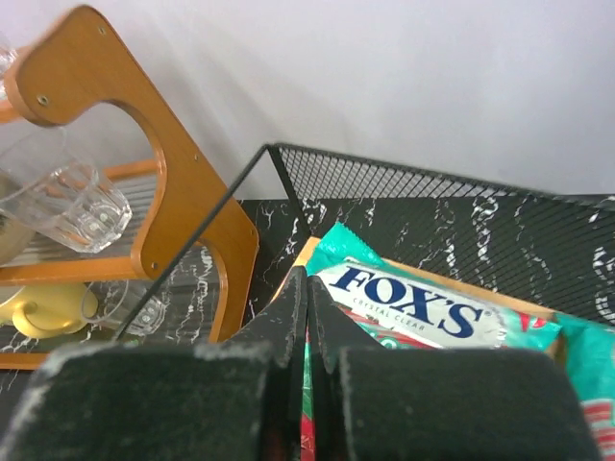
Q1. What is the Euclidean distance between the glossy teal-green packet @ (413, 307) and the spot at (307, 174)? Roughly is fine.
A1. approx. 32 centimeters

Q2. From where this photo was taken, how far away is the spot at (233, 244)? Roughly is fine.
A2. approx. 43 centimeters

Q3. Verify: the glossy teal-green packet @ (413, 307) has smaller depth from the camera than the spot at (368, 108). (Y/N)
A3. Y

Q4. If you stretched a string from the spot at (504, 71) straight to the spot at (362, 313), how long would it be? Roughly is fine.
A4. approx. 26 centimeters

Q5. is the spot at (504, 71) further away than 13 centimeters from cam
(Y/N)
A5. Y

Q6. the spot at (363, 51) vs the spot at (307, 174), which is further away
A6. the spot at (307, 174)

Q7. Report the point-to-point distance between the spot at (368, 108) and the spot at (233, 244). Roughly is fine.
A7. approx. 21 centimeters

